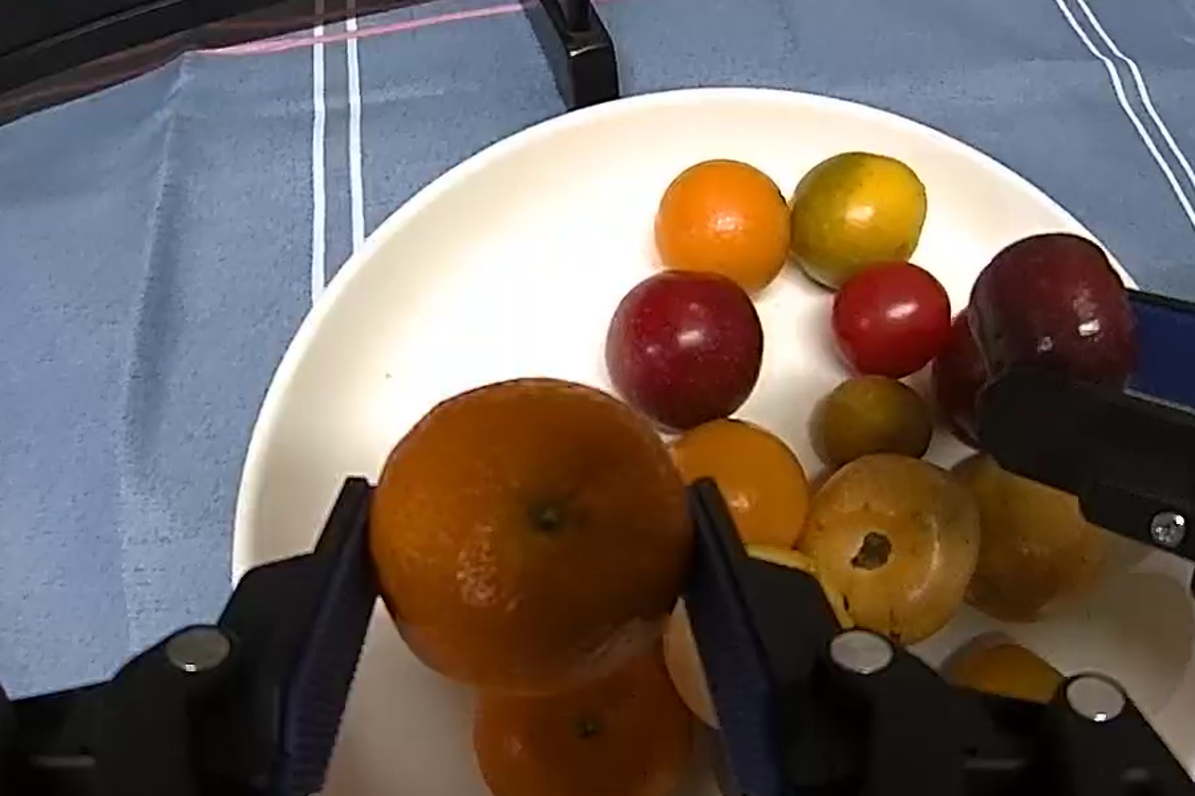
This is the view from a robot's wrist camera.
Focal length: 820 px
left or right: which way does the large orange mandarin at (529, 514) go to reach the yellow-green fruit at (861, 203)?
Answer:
Right.
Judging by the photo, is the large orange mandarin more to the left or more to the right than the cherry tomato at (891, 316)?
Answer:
Left.
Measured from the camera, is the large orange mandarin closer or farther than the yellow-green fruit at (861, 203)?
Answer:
Closer.
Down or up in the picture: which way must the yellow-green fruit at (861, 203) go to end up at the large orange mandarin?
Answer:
Down.
